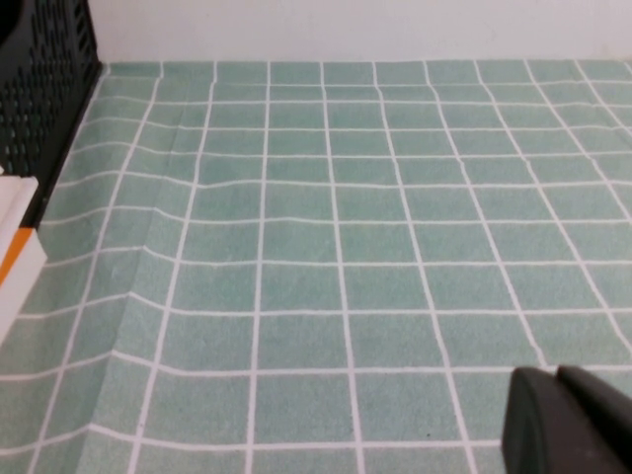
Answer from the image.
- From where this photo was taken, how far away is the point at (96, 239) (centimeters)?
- It's 35.0 centimetres away.
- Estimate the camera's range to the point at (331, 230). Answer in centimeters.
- Maybe 37.1 centimetres.
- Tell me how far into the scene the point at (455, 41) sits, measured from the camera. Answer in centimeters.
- Approximately 54.2 centimetres.
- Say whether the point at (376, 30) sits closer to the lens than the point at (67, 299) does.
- No.
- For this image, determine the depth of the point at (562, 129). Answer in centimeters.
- About 46.9 centimetres.
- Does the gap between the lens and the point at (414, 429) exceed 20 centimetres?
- Yes.
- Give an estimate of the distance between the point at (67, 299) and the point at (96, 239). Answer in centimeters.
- I'd say 4.7 centimetres.
